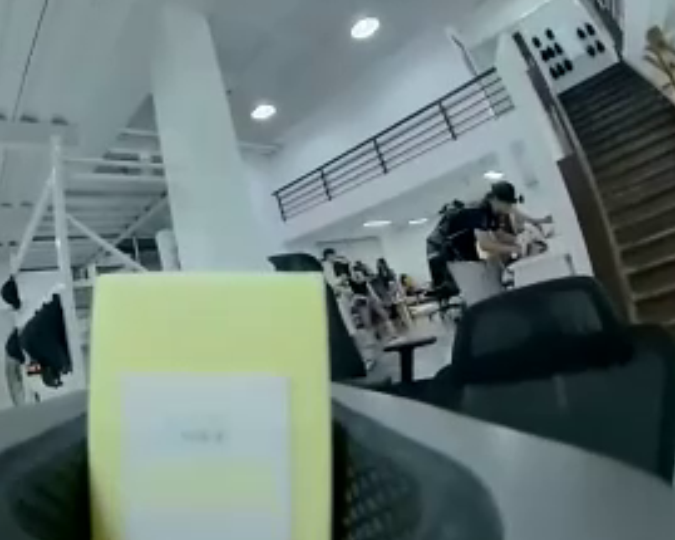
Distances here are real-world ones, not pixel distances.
> How far is the spot at pixel (284, 184) located from the spot at pixel (6, 154)? No need to be exact.
6.0 metres.
> Does the spot at pixel (217, 234) fall at a range of less than 0.7 metres from the camera? Answer yes or no.
No.
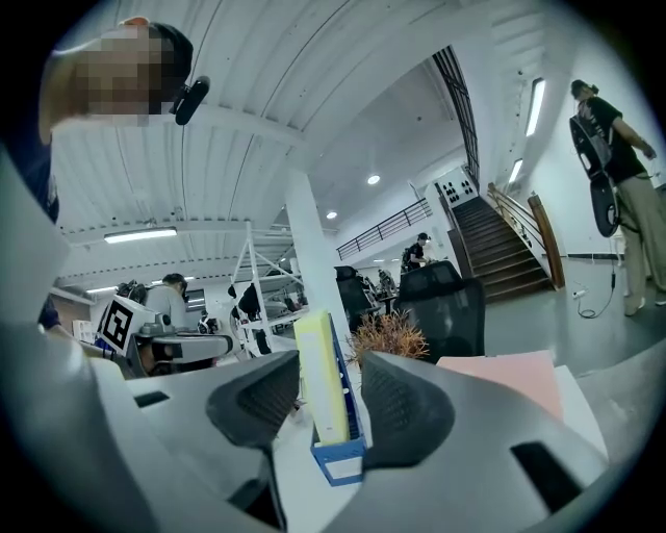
> How far is the spot at pixel (312, 265) located from the spot at pixel (379, 149)? No need to be exact.
5.5 metres.
> Does the spot at pixel (202, 258) fall at a range of less than 6 metres from the camera? Answer yes or no.
Yes.
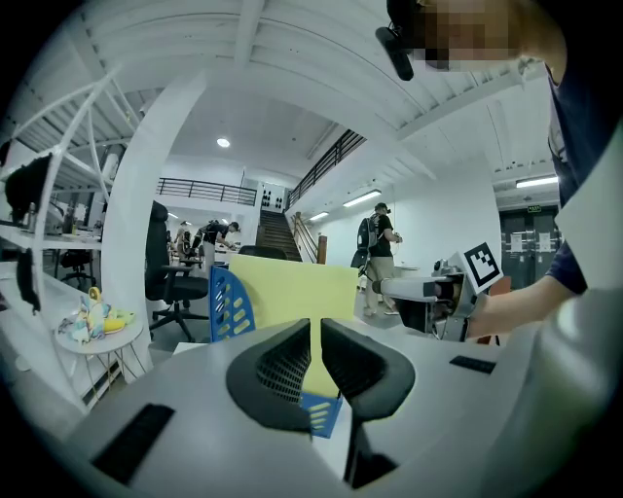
> How far is the spot at pixel (401, 174) located from the spot at pixel (292, 158)? No need to be exact.
5.4 metres.
> Does the spot at pixel (401, 174) fall at a range of less than 1 metre from the camera? Answer yes or no.
No.
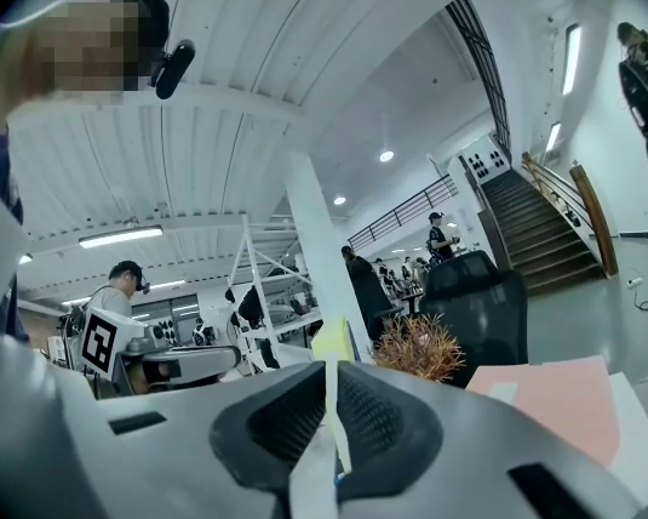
> How far is the spot at pixel (304, 107) located from the spot at pixel (445, 153)? No need to be exact.
7.1 metres.
> Does the spot at pixel (445, 153) fall at a range of less than 2.6 metres from the camera? Answer yes or no.
No.
